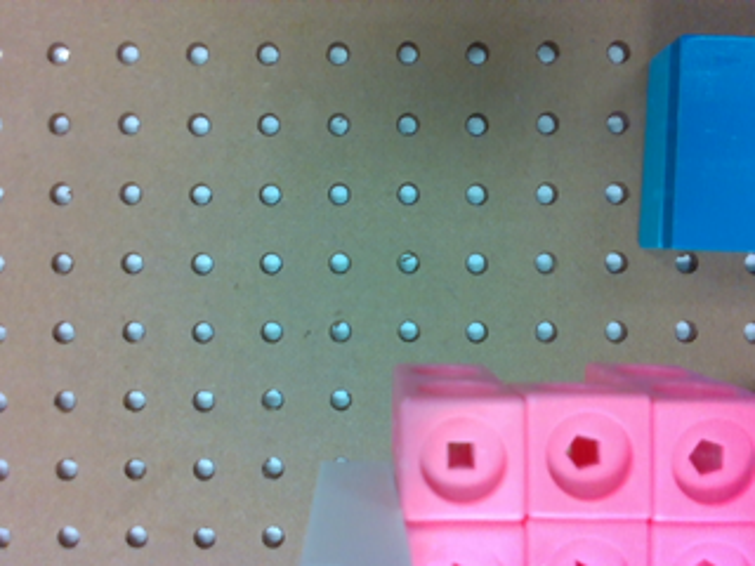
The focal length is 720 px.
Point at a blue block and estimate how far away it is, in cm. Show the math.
Location: (699, 175)
Opposite edges: (697, 36), (697, 248)
Size in pixels = 248 − 36 = 212 px
Real size ≈ 6.8 cm
Depth = focal length × real size / size in pixels = 720 × 6.8 / 212 = 23.1 cm
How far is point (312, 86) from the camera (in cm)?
26.3
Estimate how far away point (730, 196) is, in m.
0.235
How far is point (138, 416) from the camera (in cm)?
26.8
